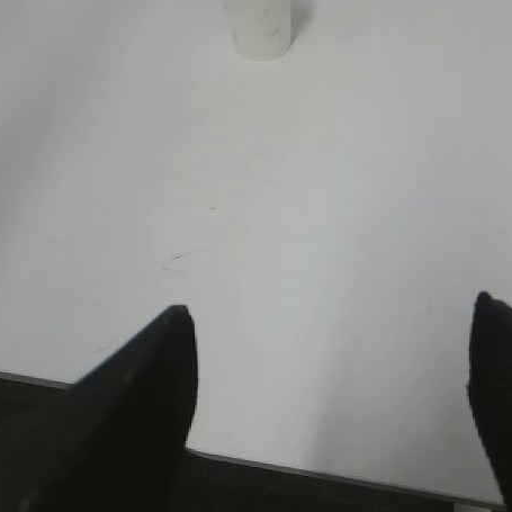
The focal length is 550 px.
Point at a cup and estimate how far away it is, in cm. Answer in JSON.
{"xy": [251, 15], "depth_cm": 45.7}
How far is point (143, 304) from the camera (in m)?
0.366
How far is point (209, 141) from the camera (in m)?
0.447
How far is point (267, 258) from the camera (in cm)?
38.5
